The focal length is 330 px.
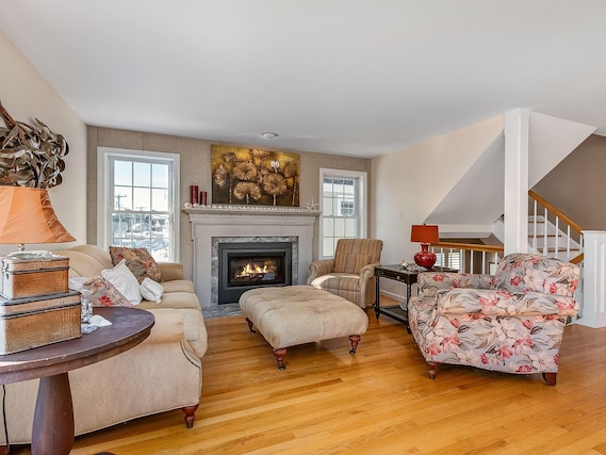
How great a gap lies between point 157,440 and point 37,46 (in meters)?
2.57

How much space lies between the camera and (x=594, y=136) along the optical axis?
16.2ft

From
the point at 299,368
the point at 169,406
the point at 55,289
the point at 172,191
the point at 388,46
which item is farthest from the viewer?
the point at 172,191

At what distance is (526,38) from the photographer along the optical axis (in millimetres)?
2083

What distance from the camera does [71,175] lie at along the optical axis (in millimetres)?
3362

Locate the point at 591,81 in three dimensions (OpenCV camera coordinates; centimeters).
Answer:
(235, -119, 267)

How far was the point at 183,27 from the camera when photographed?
2003 mm

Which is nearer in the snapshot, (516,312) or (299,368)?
(516,312)

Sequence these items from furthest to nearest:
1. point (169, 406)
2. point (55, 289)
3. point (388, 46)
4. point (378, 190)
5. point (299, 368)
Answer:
1. point (378, 190)
2. point (299, 368)
3. point (388, 46)
4. point (169, 406)
5. point (55, 289)

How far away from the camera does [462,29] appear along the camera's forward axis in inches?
78.5

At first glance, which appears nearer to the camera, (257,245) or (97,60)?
(97,60)

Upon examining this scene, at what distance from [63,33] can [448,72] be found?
2656 mm

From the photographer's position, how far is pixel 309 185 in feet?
17.3

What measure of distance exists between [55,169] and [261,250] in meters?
2.67

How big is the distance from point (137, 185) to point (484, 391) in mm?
4248

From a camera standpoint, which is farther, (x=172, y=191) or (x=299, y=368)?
(x=172, y=191)

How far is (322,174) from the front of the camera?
5352 millimetres

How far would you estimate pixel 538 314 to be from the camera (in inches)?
88.3

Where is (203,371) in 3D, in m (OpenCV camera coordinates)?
(-0.75, 1.10, 2.54)

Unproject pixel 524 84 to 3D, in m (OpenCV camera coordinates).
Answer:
(1.85, -1.19, 2.75)

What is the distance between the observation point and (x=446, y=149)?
4209 millimetres

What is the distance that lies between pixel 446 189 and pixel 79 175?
429 centimetres

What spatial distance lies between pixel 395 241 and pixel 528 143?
7.14ft
